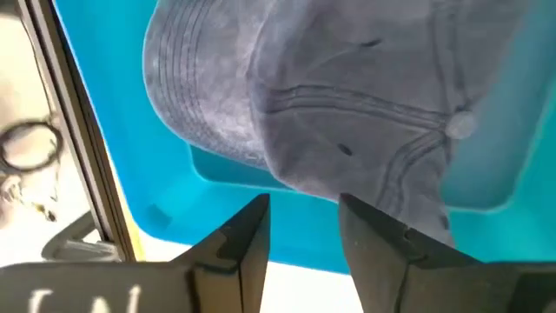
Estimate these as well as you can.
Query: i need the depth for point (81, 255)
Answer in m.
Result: The camera is 0.299 m from point (81, 255).
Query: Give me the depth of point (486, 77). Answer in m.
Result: It's roughly 0.147 m from the lens.
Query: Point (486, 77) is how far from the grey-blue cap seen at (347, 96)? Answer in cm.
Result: About 7.3 cm apart.
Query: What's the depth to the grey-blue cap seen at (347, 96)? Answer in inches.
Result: It's about 6.1 in away.
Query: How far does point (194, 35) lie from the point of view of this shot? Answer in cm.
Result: 14.9 cm or so.
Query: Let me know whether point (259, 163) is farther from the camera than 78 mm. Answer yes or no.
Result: yes
